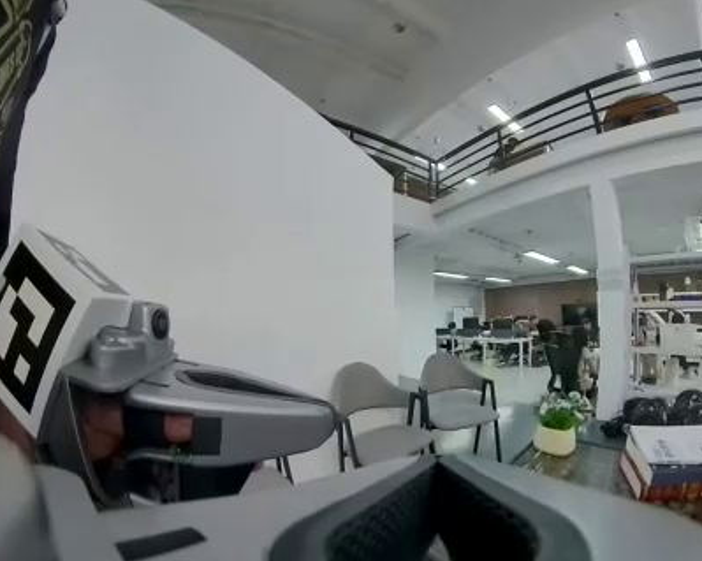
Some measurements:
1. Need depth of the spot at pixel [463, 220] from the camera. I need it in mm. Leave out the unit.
3482
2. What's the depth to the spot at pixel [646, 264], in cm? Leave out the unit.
152.8
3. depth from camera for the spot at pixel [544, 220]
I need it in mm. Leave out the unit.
3228
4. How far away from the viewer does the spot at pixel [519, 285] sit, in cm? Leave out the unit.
572.6
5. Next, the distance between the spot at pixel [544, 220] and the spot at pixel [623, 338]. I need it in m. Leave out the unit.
2.316
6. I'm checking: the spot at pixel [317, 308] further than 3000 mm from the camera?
No.
